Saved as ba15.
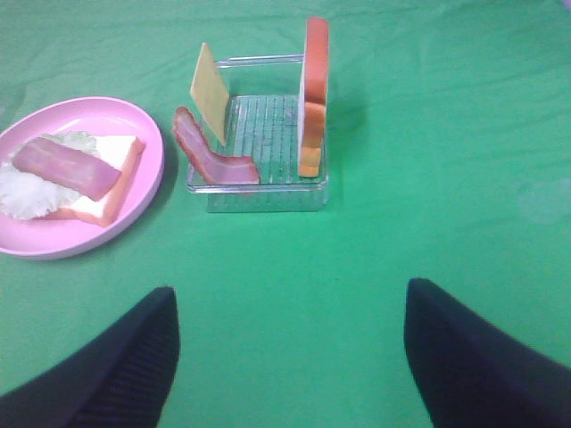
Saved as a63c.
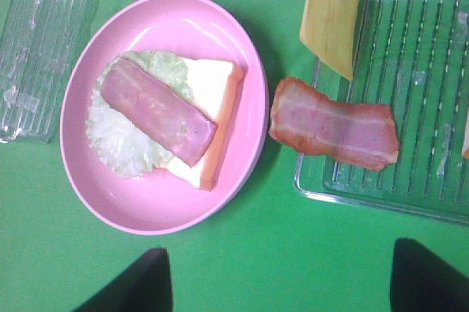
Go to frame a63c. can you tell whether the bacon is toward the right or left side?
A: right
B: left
A
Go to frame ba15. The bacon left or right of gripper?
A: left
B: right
A
